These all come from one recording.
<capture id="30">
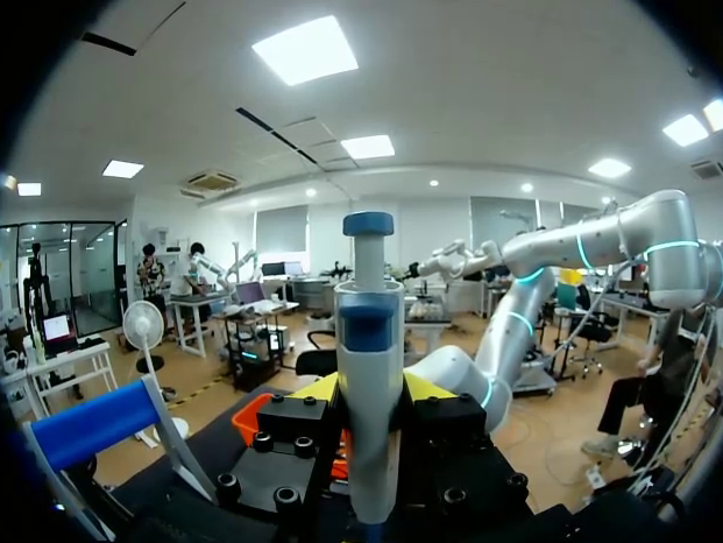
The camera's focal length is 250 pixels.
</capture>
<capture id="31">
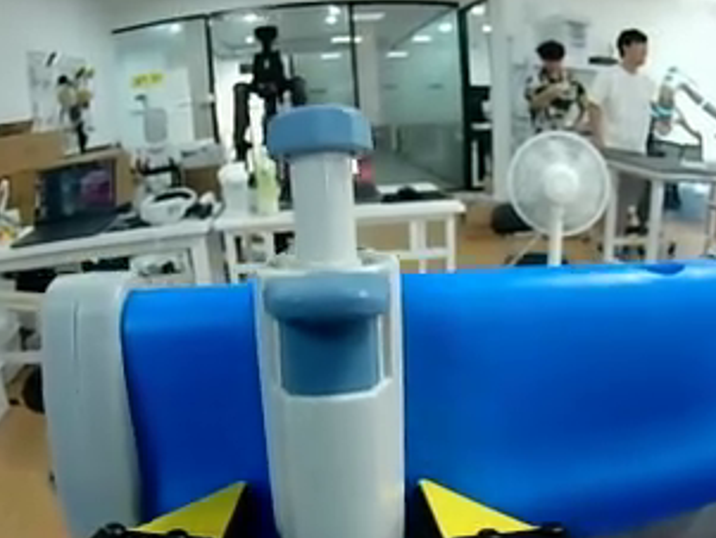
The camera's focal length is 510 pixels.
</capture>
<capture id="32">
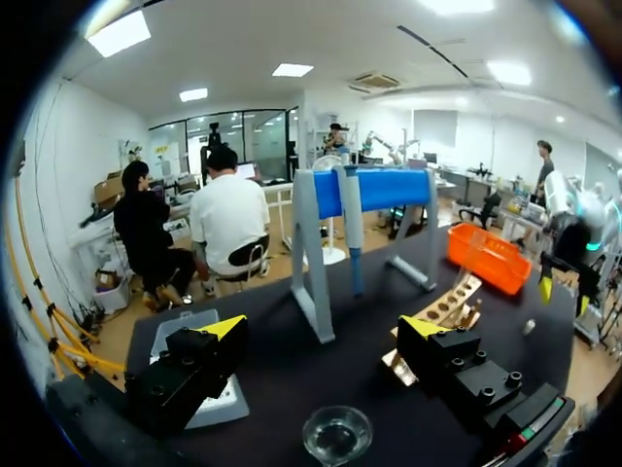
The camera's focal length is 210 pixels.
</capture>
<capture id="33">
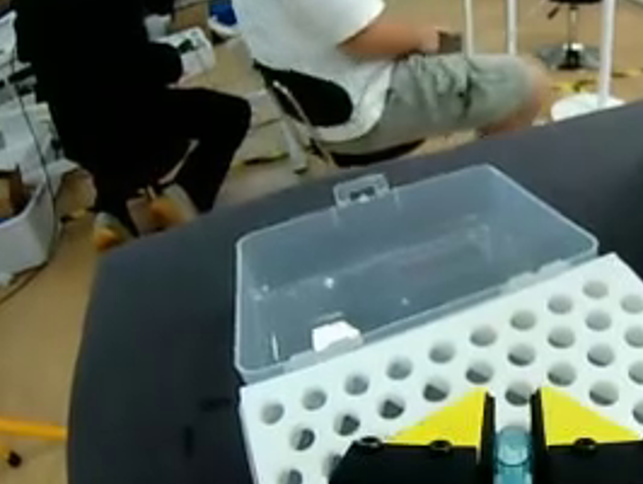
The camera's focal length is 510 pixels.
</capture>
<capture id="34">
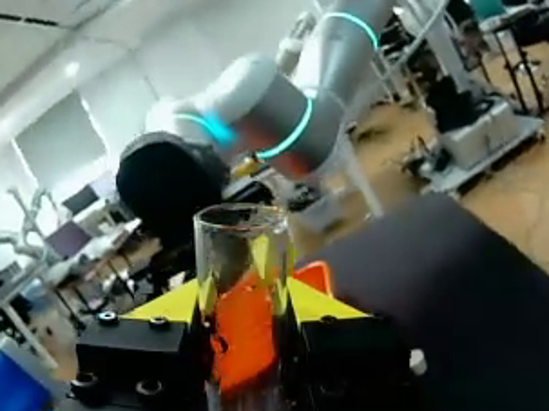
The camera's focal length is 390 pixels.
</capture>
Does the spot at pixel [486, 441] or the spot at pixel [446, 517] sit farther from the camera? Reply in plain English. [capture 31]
The spot at pixel [486, 441] lies farther out.
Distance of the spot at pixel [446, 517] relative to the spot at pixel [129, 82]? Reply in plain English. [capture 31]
approx 6.13 meters
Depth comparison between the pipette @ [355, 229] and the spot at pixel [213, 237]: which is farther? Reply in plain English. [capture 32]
The spot at pixel [213, 237] lies farther out.
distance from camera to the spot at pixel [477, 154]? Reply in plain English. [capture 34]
I'd say 2.00 meters.
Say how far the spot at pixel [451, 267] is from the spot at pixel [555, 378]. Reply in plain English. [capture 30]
~1.67 meters
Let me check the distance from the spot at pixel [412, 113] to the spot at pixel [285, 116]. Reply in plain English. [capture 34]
Best guess: 3.87 meters.
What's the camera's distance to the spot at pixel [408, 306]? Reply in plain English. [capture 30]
Depth: 1.96 meters.
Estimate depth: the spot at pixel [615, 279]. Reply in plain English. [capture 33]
About 0.14 meters.
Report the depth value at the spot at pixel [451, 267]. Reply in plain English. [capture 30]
Around 1.65 meters.
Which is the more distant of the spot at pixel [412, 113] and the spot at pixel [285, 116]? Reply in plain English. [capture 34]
Probably the spot at pixel [412, 113].
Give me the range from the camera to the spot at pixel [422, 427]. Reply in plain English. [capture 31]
The camera is 0.11 meters from the spot at pixel [422, 427].
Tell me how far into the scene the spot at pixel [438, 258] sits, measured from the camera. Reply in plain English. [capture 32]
Depth: 0.57 meters.
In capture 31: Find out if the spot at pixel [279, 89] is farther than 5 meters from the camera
no
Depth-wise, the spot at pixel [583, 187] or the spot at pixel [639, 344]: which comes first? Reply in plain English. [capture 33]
The spot at pixel [639, 344] is nearer.
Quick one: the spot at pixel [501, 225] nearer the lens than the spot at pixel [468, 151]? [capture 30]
no
